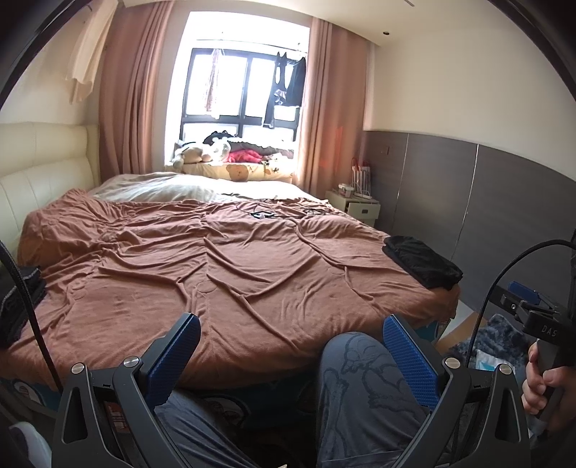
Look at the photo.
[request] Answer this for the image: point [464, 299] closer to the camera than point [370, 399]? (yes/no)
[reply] No
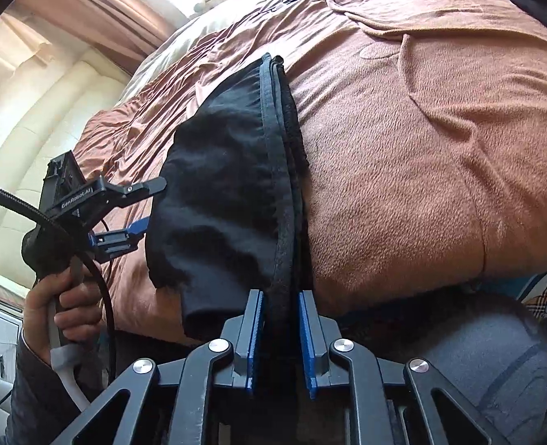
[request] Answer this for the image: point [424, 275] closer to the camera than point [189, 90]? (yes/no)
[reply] Yes
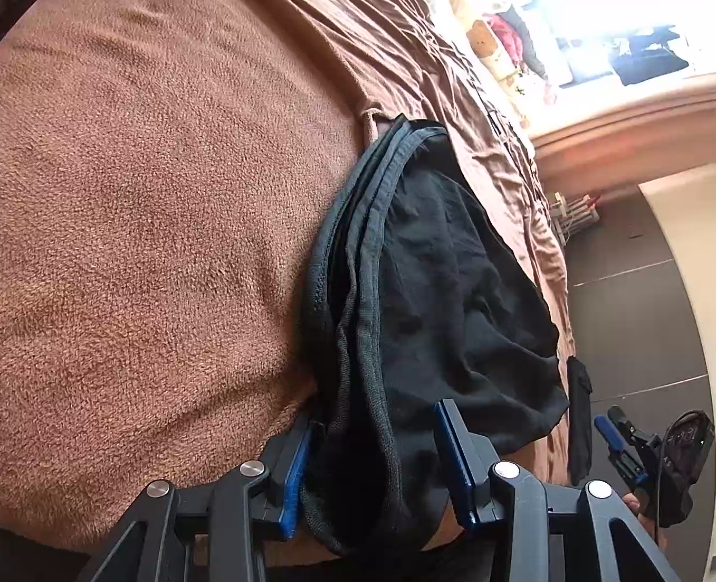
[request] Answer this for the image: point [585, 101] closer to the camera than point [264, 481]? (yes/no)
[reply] No
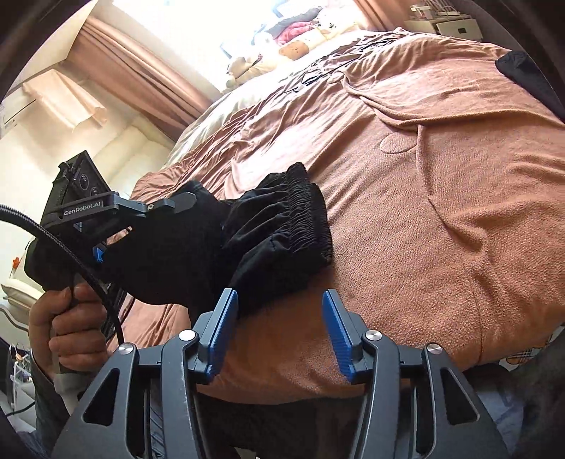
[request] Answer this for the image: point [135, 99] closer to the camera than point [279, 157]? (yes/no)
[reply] No
